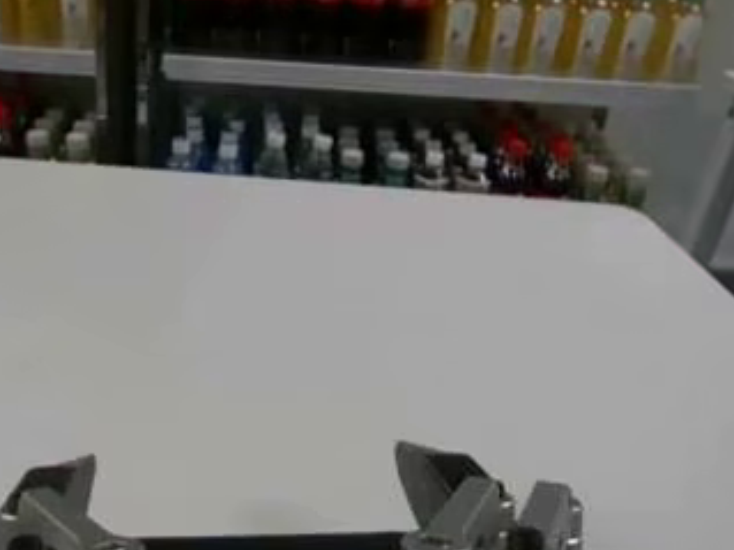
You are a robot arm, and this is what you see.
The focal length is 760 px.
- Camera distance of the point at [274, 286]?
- 45.0 centimetres.
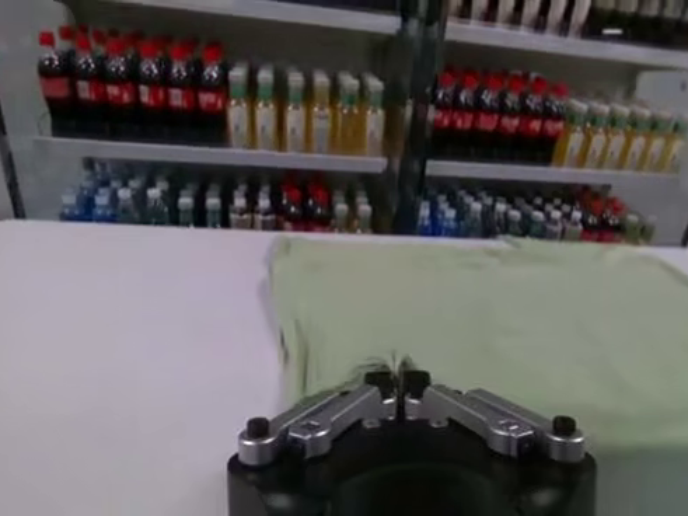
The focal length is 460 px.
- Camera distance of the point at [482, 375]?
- 37.6 centimetres.
